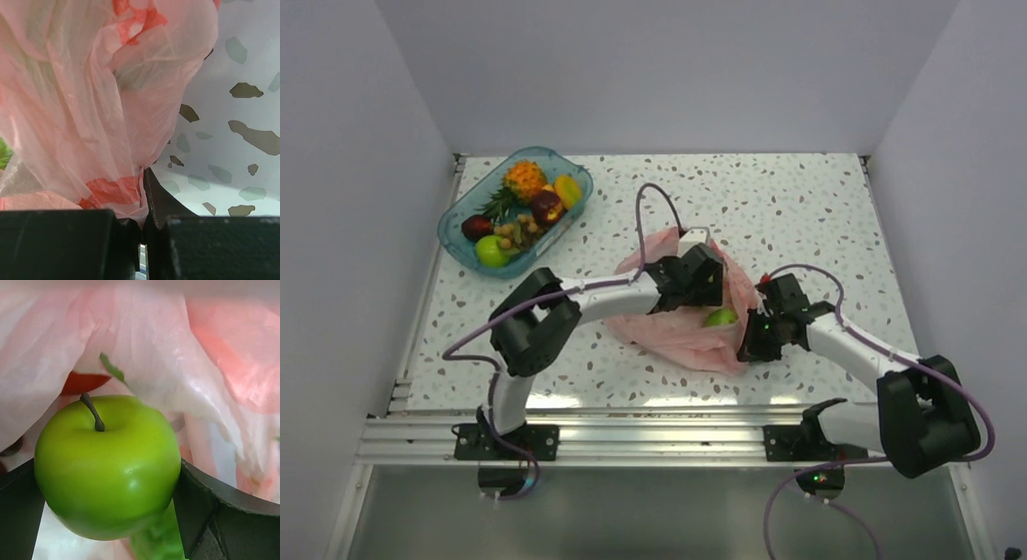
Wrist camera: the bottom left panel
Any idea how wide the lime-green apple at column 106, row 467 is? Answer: about 6.9 cm
